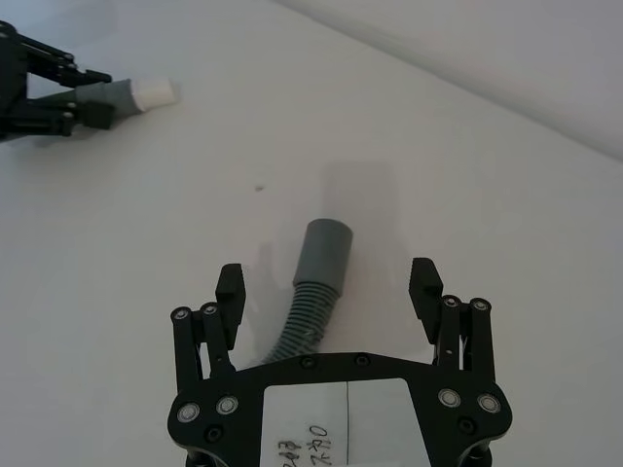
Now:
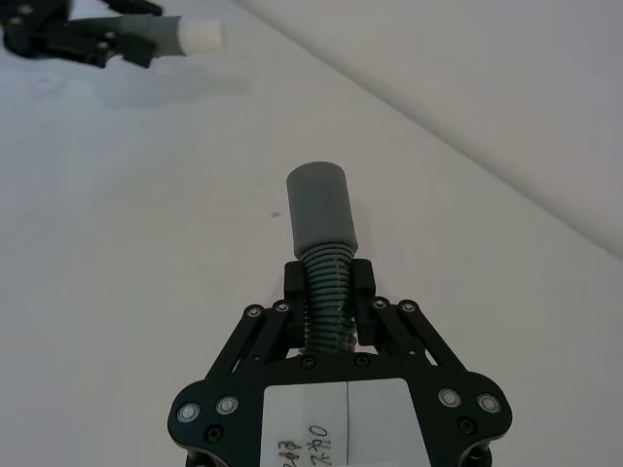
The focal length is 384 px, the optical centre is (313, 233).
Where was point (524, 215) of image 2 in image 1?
[548, 155]
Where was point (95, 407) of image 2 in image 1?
[108, 404]
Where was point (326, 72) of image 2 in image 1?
[314, 28]
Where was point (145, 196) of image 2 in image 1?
[137, 186]
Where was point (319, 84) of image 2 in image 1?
[308, 42]
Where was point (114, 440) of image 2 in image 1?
[128, 435]
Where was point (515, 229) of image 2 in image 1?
[539, 172]
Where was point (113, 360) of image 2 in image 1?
[120, 356]
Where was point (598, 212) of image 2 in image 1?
out of view
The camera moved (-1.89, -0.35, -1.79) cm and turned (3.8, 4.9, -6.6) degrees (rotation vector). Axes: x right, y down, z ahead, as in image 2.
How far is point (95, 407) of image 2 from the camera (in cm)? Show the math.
Match in image 1: (108, 404)
Lens distortion: small
Corrected for the turn = (108, 404) rotated by (-3.8, -4.9, 6.6) degrees = (34, 417)
Parallax in x = 34 - 95 = -61 px
Pixels from centre = 34 - 313 = -279 px
Depth = (focal length * move right - pixels from centre * move ahead) / parallax = (384 * (-1.89) - (-279) * (-1.79)) / (-61) = (-725.76 - 499.41) / (-61) = -1225.17 / (-61) = 20.1 cm
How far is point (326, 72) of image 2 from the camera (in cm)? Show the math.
Match in image 1: (314, 28)
Lens distortion: small
Corrected for the turn = (314, 28) rotated by (-3.8, -4.9, 6.6) degrees = (303, 59)
Parallax in x = 303 - 326 = -23 px
Pixels from centre = 303 - 313 = -10 px
Depth = (focal length * move right - pixels from centre * move ahead) / parallax = (384 * (-1.89) - (-10) * (-1.79)) / (-23) = (-725.76 - 17.9) / (-23) = -743.66 / (-23) = 32.3 cm
